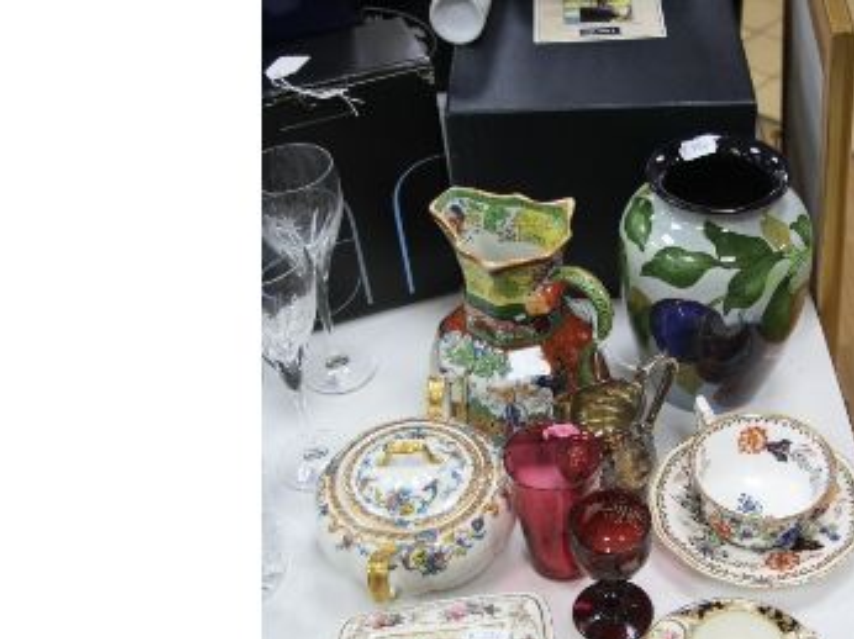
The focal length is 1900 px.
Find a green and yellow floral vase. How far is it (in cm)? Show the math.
Pixel: (717, 265)
Edges: (714, 134), (714, 405)
Size in the image = 405 − 134 = 271 px
Actual size ≈ 20.6 cm
Depth = focal length × actual size / size in the image = 1900 × 20.6 / 271 = 144.4 cm
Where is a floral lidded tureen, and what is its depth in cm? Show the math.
Pixel: (413, 507)
Edges: (319, 529), (504, 484)
Size in the image = √((504 − 319)² + (529 − 484)²) = 190 px
Actual size ≈ 13.8 cm
Depth = focal length × actual size / size in the image = 1900 × 13.8 / 190 = 138.0 cm
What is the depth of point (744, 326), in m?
1.45
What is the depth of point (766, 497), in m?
1.46
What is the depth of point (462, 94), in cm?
151.9
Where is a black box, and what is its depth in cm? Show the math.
Pixel: (373, 159)
Edges: (346, 30), (403, 302)
Size in the image = √((403 − 346)² + (302 − 30)²) = 278 px
Actual size ≈ 22.7 cm
Depth = focal length × actual size / size in the image = 1900 × 22.7 / 278 = 155.1 cm
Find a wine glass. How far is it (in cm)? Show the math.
Pixel: (312, 235)
Edges: (290, 144), (341, 391)
Size in the image = √((341 − 290)² + (391 − 144)²) = 252 px
Actual size ≈ 19.9 cm
Depth = focal length × actual size / size in the image = 1900 × 19.9 / 252 = 150.0 cm
